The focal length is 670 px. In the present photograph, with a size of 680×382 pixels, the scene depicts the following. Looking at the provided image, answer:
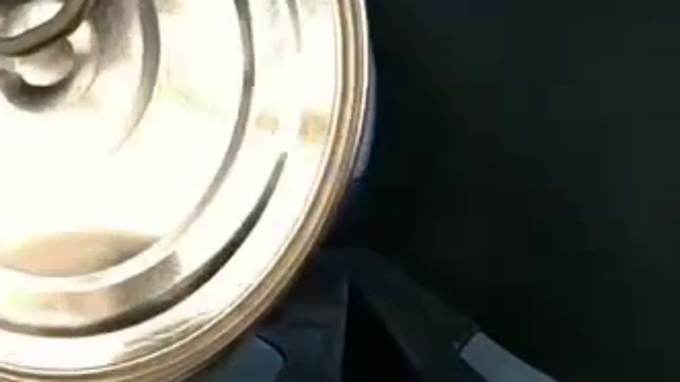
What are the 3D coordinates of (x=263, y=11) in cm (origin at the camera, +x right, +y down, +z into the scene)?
(-1.1, -2.6, 9.6)

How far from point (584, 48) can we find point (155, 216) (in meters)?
0.078

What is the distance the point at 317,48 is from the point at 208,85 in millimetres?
18

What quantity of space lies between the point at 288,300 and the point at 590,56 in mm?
71

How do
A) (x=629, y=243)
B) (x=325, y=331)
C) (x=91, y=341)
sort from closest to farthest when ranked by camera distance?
(x=325, y=331)
(x=91, y=341)
(x=629, y=243)

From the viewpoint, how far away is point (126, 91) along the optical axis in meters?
0.101

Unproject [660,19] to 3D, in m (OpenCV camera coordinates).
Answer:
(0.054, -0.029, 0.116)

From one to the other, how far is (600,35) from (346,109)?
0.053m

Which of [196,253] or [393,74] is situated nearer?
[196,253]

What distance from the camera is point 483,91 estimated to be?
12.1cm

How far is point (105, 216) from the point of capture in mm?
100

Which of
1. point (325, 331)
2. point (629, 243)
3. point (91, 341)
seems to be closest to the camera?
point (325, 331)

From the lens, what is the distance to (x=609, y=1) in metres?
0.117

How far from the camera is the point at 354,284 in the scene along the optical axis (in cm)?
9.0

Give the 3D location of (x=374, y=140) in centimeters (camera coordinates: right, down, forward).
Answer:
(0.6, -0.9, 12.5)

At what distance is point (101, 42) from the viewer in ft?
0.329

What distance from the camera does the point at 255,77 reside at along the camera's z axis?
97 mm

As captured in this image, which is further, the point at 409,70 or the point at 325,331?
the point at 409,70

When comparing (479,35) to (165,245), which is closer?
(165,245)

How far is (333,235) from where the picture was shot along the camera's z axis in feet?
0.413

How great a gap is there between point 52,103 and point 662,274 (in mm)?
105

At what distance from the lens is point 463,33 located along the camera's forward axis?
0.398ft
